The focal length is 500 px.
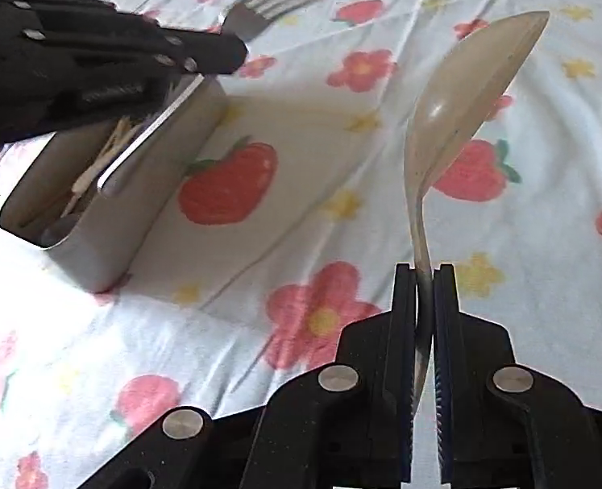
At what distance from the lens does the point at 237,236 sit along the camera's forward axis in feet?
1.046

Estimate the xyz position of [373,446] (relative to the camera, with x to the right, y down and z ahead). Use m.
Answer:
(0.010, 0.032, 0.074)

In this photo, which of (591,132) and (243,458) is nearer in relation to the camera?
(243,458)

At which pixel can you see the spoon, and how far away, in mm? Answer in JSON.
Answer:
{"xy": [467, 100], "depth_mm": 119}

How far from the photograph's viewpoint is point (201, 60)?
20.9 centimetres

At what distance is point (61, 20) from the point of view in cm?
18.4

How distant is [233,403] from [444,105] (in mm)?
193

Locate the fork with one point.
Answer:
(273, 3)

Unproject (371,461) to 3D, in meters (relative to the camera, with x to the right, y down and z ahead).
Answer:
(0.009, 0.034, 0.072)

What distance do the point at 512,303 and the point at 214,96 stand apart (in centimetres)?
28.3

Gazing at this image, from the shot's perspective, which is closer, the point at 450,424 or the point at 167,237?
the point at 450,424

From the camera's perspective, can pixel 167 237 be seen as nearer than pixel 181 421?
No

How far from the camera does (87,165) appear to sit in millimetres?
423

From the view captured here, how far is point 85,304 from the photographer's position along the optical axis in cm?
33.6

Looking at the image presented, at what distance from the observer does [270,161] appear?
0.348m

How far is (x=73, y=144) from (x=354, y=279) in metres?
0.291

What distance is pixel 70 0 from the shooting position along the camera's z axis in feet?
0.630

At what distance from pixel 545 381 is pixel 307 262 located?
0.214 metres

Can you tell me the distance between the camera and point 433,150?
0.125 m
